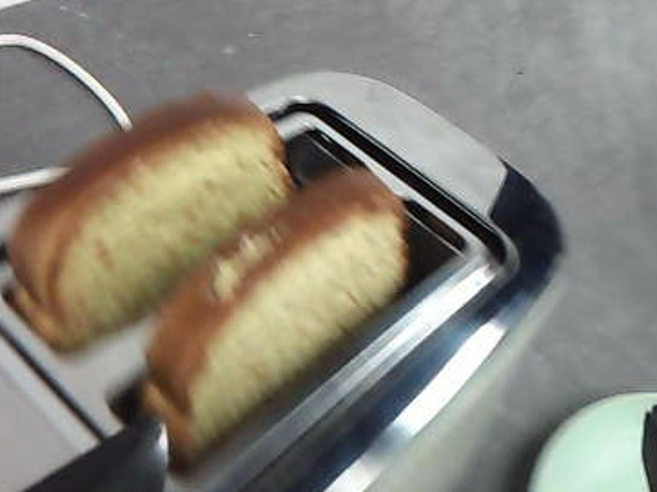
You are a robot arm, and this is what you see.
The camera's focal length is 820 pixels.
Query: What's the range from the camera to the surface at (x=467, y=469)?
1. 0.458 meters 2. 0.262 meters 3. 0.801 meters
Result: 1
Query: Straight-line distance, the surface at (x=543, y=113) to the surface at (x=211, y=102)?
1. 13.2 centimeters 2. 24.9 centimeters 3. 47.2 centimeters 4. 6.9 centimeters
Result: 3
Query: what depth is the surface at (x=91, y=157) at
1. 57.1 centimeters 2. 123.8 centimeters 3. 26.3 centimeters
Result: 3
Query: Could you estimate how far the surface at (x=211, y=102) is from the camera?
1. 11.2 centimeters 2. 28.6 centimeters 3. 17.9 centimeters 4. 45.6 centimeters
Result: 2
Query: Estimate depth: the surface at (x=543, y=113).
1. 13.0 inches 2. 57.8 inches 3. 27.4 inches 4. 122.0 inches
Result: 3
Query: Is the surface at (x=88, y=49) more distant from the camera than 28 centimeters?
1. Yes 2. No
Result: 1
